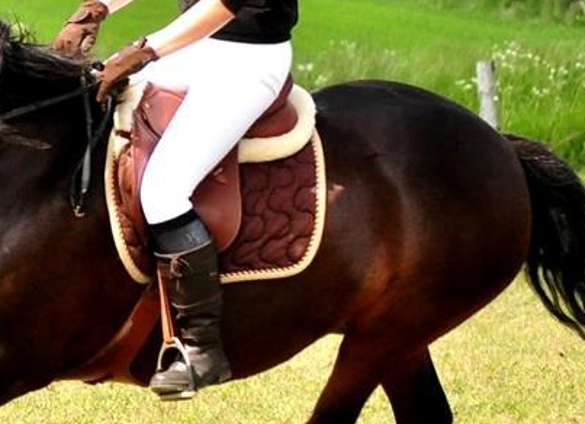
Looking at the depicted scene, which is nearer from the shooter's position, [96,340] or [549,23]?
[96,340]

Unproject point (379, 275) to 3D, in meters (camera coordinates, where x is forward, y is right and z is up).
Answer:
(6.94, 0.30, -0.22)

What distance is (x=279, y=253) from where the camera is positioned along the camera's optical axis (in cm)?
665

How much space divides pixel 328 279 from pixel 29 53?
128 cm

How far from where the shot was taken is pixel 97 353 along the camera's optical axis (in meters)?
6.50

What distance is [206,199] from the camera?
21.3ft

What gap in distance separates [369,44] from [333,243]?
1129 inches

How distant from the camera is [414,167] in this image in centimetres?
702

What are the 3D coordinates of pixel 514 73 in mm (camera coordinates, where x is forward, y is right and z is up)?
(29382, 3231, 2022)

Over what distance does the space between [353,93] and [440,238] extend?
62cm

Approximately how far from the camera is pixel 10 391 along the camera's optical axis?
619 centimetres

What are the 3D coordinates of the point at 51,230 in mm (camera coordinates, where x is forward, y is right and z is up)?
(6289, -762, -58)

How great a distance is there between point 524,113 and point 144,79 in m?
21.6

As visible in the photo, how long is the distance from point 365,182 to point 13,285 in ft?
4.53

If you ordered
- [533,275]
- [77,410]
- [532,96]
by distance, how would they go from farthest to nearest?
[532,96]
[77,410]
[533,275]

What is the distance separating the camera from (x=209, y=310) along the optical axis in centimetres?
643

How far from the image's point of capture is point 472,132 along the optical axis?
722 cm

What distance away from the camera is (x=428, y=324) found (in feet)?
23.2

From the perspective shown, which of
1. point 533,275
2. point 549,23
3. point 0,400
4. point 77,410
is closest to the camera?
point 0,400

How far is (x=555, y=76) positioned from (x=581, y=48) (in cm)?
342

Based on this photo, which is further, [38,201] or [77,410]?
[77,410]

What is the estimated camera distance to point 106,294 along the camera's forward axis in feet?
21.0

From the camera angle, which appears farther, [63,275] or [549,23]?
[549,23]
